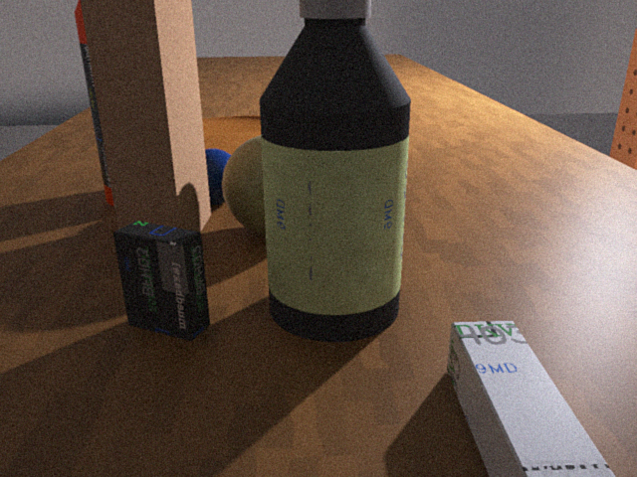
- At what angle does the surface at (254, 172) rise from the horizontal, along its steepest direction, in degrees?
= 60
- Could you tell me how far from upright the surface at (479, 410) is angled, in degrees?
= 0
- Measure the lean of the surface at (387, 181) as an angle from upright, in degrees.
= 0
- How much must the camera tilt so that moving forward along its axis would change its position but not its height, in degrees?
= 24
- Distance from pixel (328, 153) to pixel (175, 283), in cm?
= 9.2
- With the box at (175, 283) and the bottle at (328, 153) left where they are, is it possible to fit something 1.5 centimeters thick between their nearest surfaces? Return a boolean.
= true
